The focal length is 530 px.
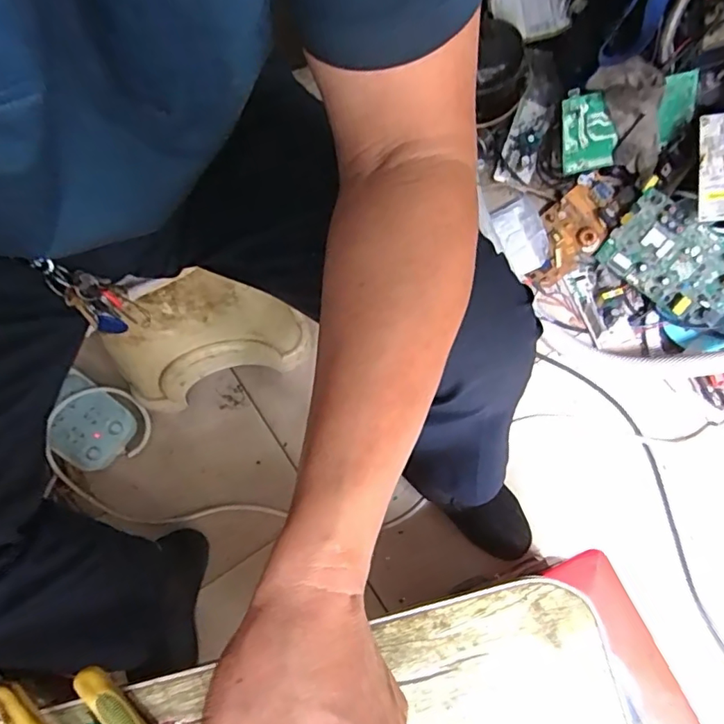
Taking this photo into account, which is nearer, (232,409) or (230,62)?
(230,62)

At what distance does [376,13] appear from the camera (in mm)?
249

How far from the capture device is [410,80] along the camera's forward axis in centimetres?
27.1

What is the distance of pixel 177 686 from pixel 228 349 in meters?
0.510

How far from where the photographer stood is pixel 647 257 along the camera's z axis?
83.8 centimetres

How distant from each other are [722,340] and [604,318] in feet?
0.590

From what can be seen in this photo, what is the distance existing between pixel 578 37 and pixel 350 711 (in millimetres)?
1027

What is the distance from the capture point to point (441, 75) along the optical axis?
0.274m

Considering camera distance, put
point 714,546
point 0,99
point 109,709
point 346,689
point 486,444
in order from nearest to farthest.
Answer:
point 346,689 → point 0,99 → point 109,709 → point 486,444 → point 714,546

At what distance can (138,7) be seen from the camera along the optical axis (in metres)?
0.246

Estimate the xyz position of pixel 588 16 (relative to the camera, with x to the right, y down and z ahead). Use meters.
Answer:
(0.357, -0.528, 0.887)

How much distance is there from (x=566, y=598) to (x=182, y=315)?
555 millimetres

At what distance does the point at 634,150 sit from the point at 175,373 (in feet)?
2.574

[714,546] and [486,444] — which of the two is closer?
[486,444]

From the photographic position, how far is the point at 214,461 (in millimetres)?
835

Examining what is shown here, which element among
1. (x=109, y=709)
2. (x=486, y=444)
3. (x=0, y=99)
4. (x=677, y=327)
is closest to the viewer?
(x=0, y=99)

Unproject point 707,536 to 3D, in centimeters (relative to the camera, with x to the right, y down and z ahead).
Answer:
(53.2, 27.0, 74.6)

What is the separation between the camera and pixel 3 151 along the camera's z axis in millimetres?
303

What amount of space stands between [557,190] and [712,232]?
0.864 ft

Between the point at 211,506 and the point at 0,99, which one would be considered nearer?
the point at 0,99

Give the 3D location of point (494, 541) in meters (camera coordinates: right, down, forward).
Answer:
(0.200, 0.272, 0.750)

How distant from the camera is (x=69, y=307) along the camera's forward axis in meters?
0.515

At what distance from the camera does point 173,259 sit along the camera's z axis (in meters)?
0.548
